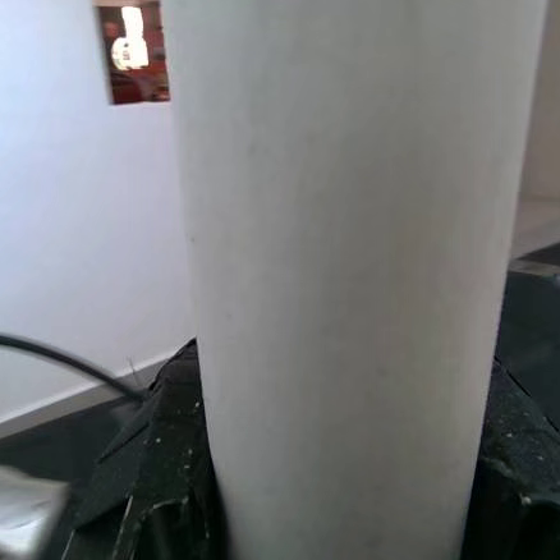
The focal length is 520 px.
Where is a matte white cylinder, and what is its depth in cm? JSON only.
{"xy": [350, 120], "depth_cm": 4.6}
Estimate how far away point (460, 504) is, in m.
0.061
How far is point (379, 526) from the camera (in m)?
0.057
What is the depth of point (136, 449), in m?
0.064
